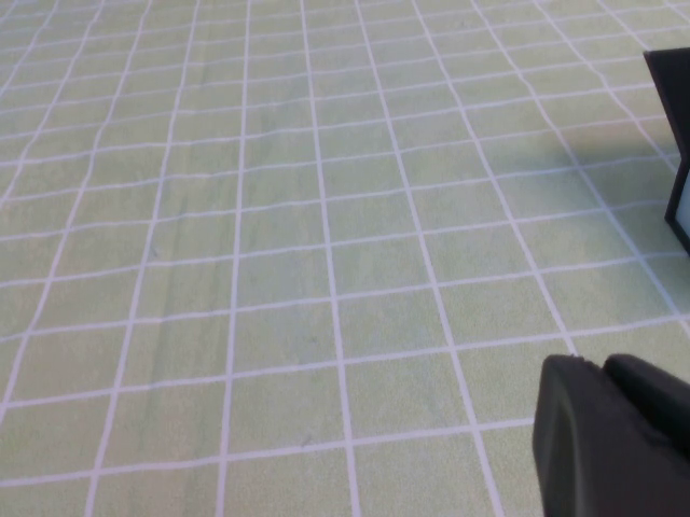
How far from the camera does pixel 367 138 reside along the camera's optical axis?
0.422 meters

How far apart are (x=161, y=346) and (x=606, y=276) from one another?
0.212 meters

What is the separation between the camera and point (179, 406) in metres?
0.281

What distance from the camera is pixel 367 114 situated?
1.454 ft

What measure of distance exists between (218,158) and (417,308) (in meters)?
0.187

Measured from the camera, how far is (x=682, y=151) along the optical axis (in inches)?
11.42

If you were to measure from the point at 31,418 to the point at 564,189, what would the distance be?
0.289 m

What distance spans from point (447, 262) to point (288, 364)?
0.320ft

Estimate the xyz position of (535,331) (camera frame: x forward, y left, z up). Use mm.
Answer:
(289, -86, -28)

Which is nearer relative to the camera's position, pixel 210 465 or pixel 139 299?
pixel 210 465

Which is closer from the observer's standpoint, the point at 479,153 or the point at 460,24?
the point at 479,153

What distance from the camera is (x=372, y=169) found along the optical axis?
1.297 feet

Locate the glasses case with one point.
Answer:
[674,129]

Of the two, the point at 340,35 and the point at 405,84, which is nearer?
the point at 405,84

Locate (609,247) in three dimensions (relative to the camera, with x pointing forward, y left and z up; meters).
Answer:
(0.323, -0.132, 0.010)

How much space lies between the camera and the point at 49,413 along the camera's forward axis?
0.939 feet

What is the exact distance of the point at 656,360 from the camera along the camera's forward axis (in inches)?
10.66

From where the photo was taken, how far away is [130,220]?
0.385 m
